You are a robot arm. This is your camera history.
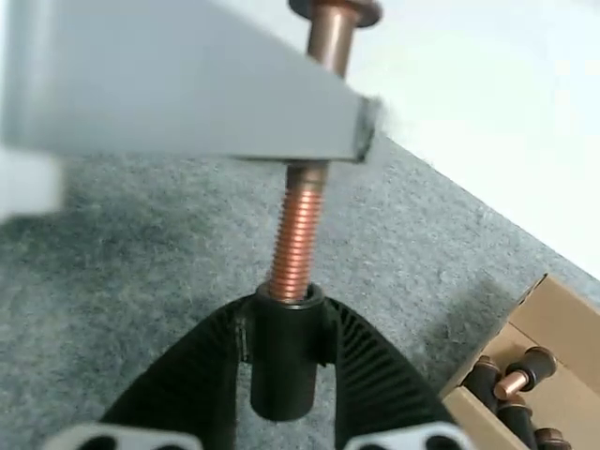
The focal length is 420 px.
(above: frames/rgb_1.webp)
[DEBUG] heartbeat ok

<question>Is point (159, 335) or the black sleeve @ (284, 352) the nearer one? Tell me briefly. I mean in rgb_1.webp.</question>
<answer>The nearer one is the black sleeve @ (284, 352).</answer>
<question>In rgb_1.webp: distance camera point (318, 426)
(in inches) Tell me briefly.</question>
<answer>Around 8.2 in.</answer>
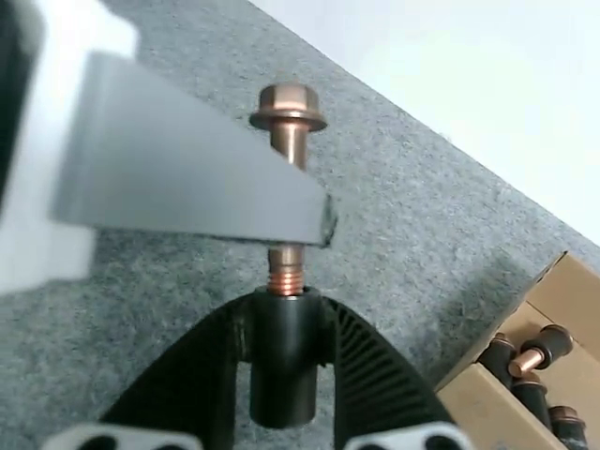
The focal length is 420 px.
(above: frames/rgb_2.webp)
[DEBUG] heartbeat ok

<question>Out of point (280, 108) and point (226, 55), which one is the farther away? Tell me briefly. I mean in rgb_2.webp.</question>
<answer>Looks like point (226, 55).</answer>
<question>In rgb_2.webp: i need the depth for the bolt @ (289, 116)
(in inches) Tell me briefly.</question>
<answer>It's 4.2 in away.</answer>
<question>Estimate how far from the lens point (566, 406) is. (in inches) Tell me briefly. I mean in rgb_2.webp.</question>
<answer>Its depth is about 8.9 in.</answer>
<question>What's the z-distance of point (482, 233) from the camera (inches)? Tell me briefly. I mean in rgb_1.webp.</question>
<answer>Around 15.5 in.</answer>
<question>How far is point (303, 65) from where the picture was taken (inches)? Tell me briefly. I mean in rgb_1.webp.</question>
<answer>It's about 3.1 in away.</answer>
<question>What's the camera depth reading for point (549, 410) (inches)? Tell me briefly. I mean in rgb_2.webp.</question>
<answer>The camera is 9.0 in from point (549, 410).</answer>
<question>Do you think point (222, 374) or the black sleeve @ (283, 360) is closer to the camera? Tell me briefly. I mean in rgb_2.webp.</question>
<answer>Point (222, 374) is closer to the camera.</answer>
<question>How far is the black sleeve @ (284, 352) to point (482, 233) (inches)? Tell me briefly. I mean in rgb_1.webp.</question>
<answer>About 12.9 in, straight-line.</answer>
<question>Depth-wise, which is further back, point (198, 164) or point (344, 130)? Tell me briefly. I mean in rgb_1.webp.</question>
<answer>Point (198, 164) sits farther back.</answer>
